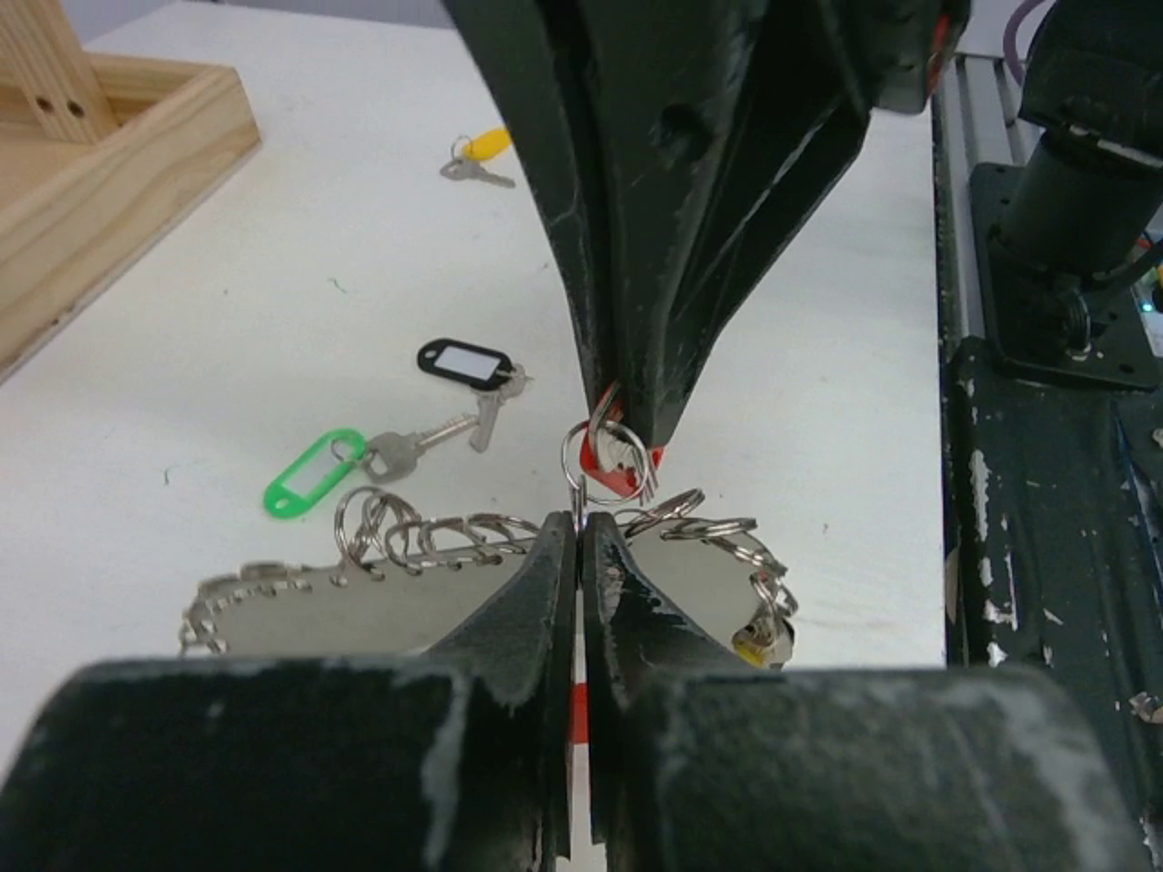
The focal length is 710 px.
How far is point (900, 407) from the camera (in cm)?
31.7
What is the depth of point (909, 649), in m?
0.240
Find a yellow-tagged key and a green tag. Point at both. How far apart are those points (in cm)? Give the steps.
Yellow-tagged key: at (491, 144), depth ≈ 48.1 cm
Green tag: at (309, 480), depth ≈ 28.7 cm
Gap across the image ≈ 22.1 cm
Depth gap = 48.1 - 28.7 = 19.4 cm
Straight-line distance = √(gap across the image² + depth gap²) = √(22.1² + 19.4²) = 29.4 cm
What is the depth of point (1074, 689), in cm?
22.8
